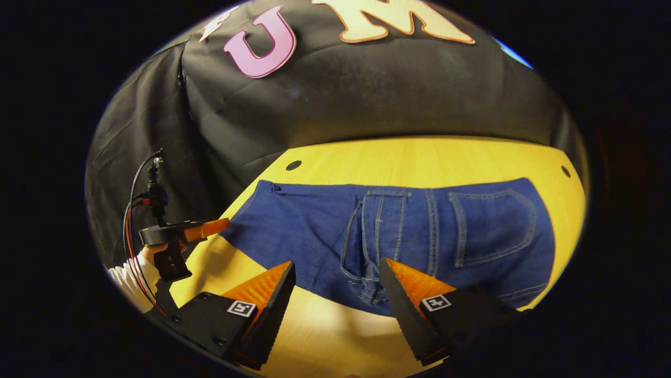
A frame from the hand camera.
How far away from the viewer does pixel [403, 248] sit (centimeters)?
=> 17.7 centimeters
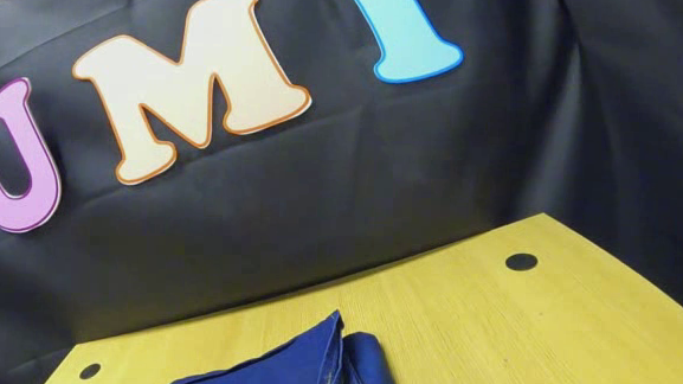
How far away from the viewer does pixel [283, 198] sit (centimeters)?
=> 66.0 centimeters
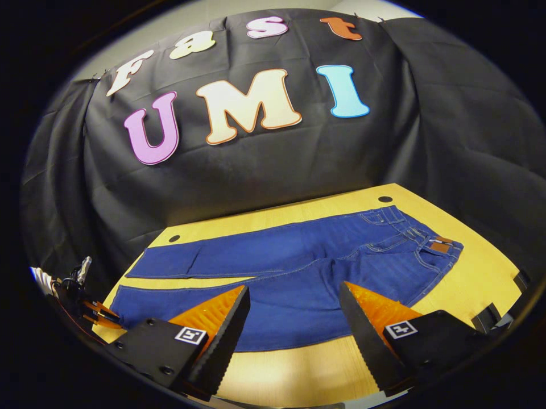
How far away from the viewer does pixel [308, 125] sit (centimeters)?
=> 64.2 centimeters
